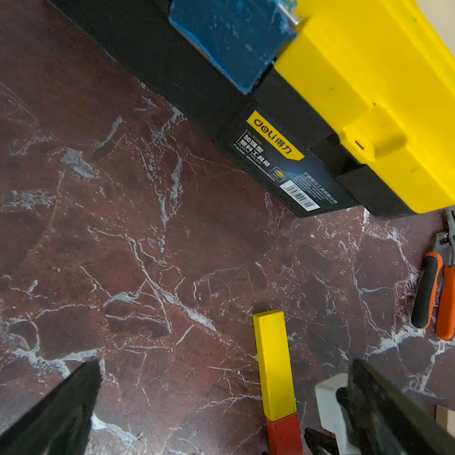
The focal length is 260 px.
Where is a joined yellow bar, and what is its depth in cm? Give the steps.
Position in the image: (270, 327)
Edge pixels: (259, 367), (290, 363)
Apparent size = √((290 - 259)² + (367 - 363)²) = 31 px
Real size ≈ 3.2 cm
Distance from the camera = focal length · real size / apparent size = 260 · 3.2 / 31 = 26.8 cm
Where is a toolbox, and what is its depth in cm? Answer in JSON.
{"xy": [358, 100], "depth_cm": 13.8}
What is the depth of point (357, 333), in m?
0.31
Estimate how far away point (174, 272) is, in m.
0.24
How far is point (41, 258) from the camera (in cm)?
20.1
